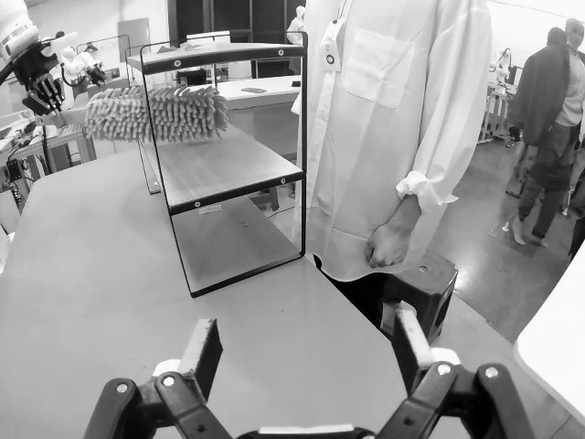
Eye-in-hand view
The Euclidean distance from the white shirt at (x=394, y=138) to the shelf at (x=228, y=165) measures 294 mm.
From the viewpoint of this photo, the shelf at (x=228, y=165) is 504 mm away.
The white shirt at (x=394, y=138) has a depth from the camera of 557 mm.
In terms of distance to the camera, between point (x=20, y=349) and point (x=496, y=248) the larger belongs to point (x=496, y=248).
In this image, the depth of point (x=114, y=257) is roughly 569 mm.
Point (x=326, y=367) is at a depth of 391 mm.
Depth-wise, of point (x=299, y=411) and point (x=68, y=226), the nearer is point (x=299, y=411).
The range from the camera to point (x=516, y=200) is 2449 mm.
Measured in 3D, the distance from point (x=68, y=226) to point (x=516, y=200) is 3101 mm.
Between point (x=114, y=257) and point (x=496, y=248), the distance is 2156 mm.
